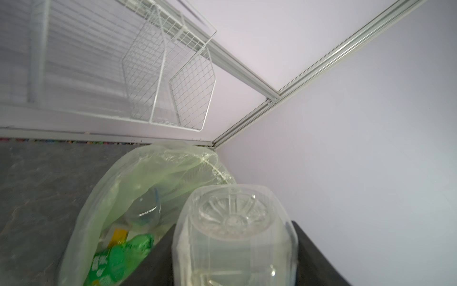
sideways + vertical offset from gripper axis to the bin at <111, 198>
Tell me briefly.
It's 0.134 m to the left and 0.048 m down.
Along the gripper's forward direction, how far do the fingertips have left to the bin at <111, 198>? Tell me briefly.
The bin at <111, 198>: 0.076 m.
